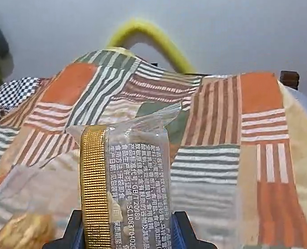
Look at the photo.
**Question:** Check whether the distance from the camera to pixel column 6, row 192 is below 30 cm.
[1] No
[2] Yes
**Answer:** 1

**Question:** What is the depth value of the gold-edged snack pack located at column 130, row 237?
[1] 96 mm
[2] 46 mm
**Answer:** 1

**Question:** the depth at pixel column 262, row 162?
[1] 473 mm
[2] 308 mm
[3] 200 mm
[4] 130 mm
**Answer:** 1

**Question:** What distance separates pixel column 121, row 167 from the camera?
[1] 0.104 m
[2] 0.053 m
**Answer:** 1

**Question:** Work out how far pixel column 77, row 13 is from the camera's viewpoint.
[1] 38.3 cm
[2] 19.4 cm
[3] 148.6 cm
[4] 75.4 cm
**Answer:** 3

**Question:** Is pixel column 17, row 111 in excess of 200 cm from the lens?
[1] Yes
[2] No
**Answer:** 2

